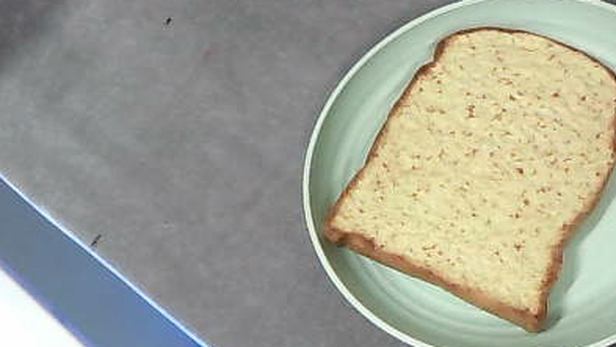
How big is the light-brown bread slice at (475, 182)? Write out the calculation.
Real span ≈ 14.2 cm
Edges: (430, 282), (542, 36)
Apparent span = √((542 − 430)² + (282 − 36)²) = 270 px
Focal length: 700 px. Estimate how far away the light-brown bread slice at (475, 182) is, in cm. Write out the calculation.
Distance = focal length × real span ÷ apparent span = 700 × 14.2 ÷ 270 = 36.8 cm
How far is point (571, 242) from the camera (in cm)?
35.2
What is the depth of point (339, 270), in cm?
36.6
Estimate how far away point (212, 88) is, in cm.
44.8
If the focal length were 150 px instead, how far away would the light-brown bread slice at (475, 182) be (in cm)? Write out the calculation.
Distance = focal length × real span ÷ apparent span = 150 × 14.2 ÷ 270 = 7.9 cm
